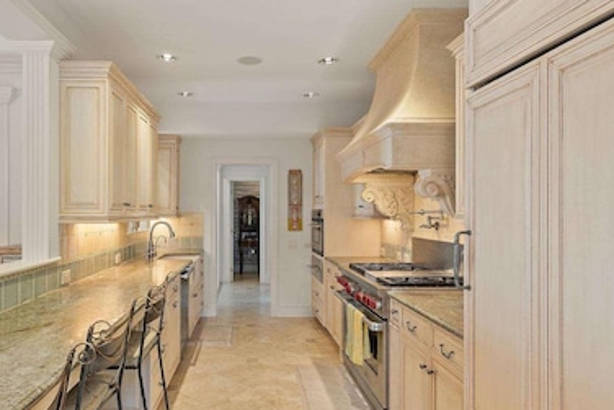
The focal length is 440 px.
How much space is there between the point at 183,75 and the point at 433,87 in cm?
235

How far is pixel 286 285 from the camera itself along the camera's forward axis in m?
5.93

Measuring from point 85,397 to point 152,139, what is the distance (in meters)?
3.39

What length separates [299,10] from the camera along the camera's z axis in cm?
283

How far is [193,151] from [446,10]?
3856mm

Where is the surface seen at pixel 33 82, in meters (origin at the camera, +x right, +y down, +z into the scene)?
(-1.78, -0.79, 2.69)

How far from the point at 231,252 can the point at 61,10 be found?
700 centimetres

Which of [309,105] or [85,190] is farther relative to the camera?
[309,105]

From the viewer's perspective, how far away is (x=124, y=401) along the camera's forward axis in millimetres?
2748

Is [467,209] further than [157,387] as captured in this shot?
No

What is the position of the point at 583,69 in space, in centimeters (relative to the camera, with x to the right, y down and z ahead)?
(68, -34, 119)

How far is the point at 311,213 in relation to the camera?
234 inches

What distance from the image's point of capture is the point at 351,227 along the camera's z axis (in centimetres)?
505

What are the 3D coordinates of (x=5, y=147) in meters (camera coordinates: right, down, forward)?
(-2.29, -0.43, 3.11)

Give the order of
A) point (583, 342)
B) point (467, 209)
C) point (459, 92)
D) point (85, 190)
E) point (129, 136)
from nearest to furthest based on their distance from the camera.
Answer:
1. point (583, 342)
2. point (467, 209)
3. point (459, 92)
4. point (85, 190)
5. point (129, 136)

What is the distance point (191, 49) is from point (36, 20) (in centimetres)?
122

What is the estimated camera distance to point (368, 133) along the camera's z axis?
339 cm

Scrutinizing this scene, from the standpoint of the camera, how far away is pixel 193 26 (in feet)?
9.84

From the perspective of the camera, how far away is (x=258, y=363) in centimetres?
404

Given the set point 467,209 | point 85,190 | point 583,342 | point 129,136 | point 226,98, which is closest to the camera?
point 583,342

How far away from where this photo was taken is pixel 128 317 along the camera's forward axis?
2.00 meters

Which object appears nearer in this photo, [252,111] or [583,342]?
[583,342]

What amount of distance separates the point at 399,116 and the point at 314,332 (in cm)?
310
